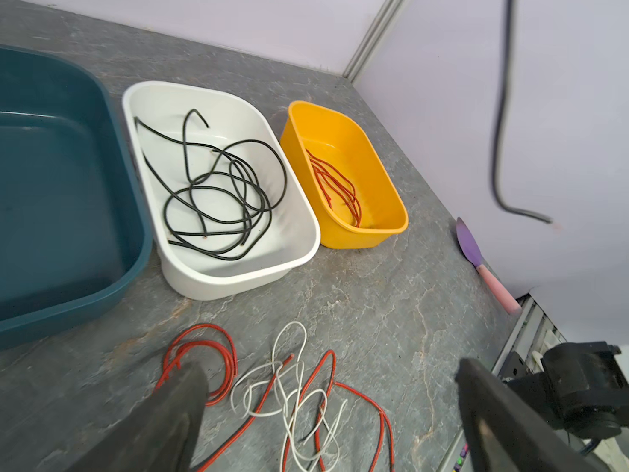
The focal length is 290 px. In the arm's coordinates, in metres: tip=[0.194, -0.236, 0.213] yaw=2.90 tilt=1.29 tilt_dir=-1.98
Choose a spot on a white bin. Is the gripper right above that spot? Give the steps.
White bin: pixel (205, 278)
Spot straight below the gripper: (189, 461)
Gap right in the image ~ -0.034 m, ignoring height (the point only appears right of the landing spot because of the viewpoint)
Gap up in the image ~ 0.100 m
Image right, in the arm's axes = (cos(yaw), sin(yaw)) = (cos(2.90), sin(2.90)) = (-0.971, 0.239)
Image up, in the arm's axes = (-sin(yaw), cos(yaw)) = (-0.239, -0.971)
Move = gap right * image right + gap up * image up = -0.034 * (-0.971, 0.239) + 0.100 * (-0.239, -0.971) = (0.009, -0.105) m
Goal = tip + move = (0.194, -0.236) + (0.009, -0.105) = (0.203, -0.341) m
Length of the move = sqrt(0.009**2 + (-0.105)**2) = 0.105 m
Lined up (within 0.02 m)? 0.105 >= 0.02, so no
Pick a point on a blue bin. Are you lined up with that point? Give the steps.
Blue bin: pixel (31, 246)
Spot straight below the gripper: (189, 461)
Gap right in the image ~ -0.165 m
Gap up in the image ~ 0.122 m
Image right, in the arm's axes = (cos(yaw), sin(yaw)) = (cos(2.90), sin(2.90)) = (-0.971, 0.239)
Image up, in the arm's axes = (-sin(yaw), cos(yaw)) = (-0.239, -0.971)
Move = gap right * image right + gap up * image up = -0.165 * (-0.971, 0.239) + 0.122 * (-0.239, -0.971) = (0.131, -0.158) m
Goal = tip + move = (0.194, -0.236) + (0.131, -0.158) = (0.325, -0.394) m
Length of the move = sqrt(0.131**2 + (-0.158)**2) = 0.205 m
Lined up (within 0.02 m)? 0.205 >= 0.02, so no
